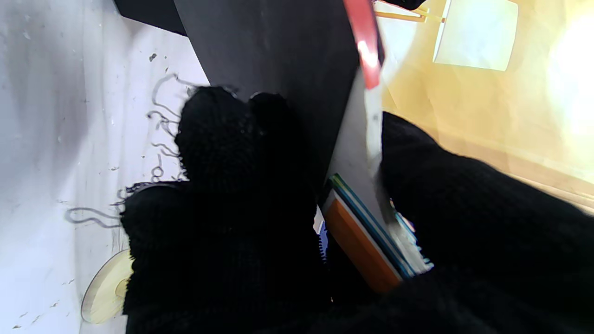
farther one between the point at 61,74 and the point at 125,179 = point at 125,179
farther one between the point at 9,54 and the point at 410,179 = point at 9,54
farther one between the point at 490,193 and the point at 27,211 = point at 27,211
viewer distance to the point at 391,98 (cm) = 58
